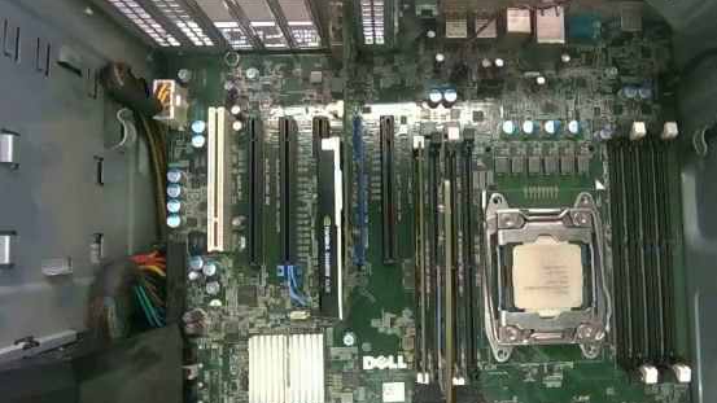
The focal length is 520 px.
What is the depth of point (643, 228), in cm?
32.3
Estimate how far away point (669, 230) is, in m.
0.322
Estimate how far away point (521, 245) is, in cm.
31.6
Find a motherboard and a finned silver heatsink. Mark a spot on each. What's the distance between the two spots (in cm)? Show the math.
Motherboard: at (339, 222), depth ≈ 24.8 cm
Finned silver heatsink: at (287, 372), depth ≈ 30.1 cm
Gap in the image plane ≈ 9.8 cm
Depth gap = 30.1 - 24.8 = 5.3 cm
Total distance = √(gap in the image plane² + depth gap²) = √(9.8² + 5.3²) = 11.1 cm
